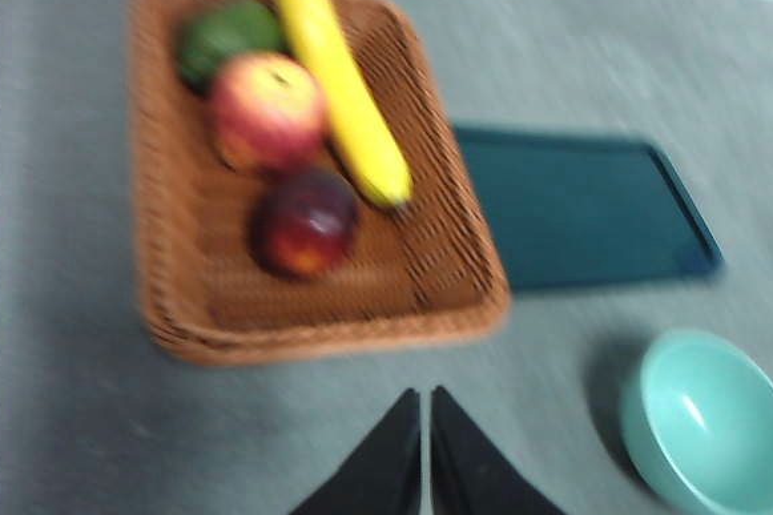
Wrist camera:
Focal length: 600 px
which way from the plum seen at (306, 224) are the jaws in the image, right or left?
right
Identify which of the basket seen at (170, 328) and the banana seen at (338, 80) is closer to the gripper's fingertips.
the basket
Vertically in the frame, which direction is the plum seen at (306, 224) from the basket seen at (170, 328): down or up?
up
